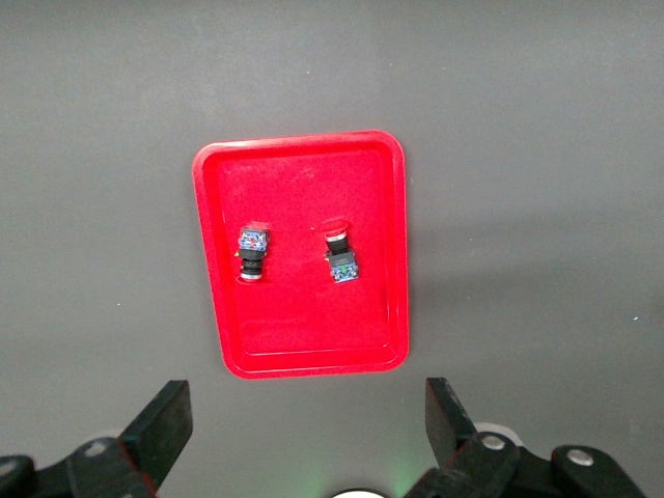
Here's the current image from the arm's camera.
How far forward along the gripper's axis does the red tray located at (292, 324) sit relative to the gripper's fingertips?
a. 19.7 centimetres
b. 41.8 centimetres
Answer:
b
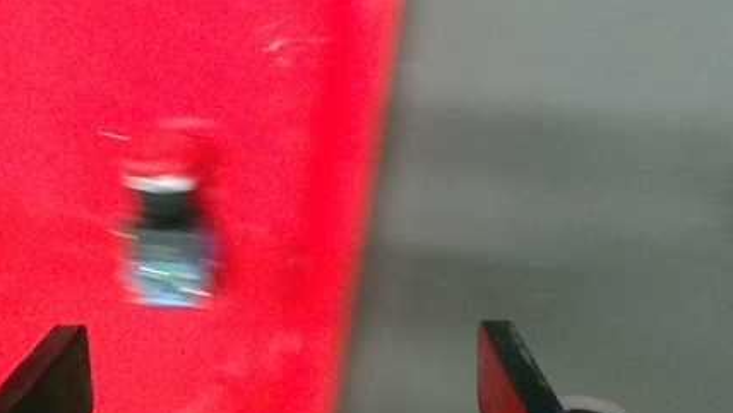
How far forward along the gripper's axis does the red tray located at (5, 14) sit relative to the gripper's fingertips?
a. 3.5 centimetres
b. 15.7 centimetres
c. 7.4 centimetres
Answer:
b
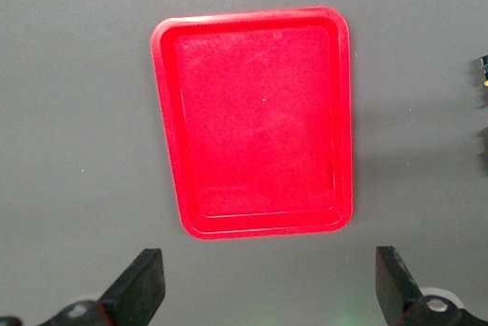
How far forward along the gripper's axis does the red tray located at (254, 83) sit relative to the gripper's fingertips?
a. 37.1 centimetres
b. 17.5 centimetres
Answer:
a
